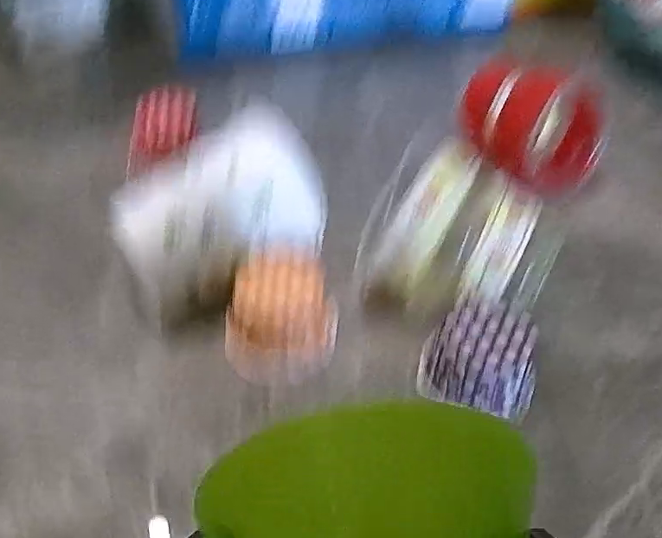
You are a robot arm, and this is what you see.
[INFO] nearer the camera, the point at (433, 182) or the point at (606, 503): point at (606, 503)
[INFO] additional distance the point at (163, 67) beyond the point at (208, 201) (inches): 9
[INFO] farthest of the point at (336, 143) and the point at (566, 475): point at (336, 143)
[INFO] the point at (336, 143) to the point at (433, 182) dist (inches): 6
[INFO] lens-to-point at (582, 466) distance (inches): 9
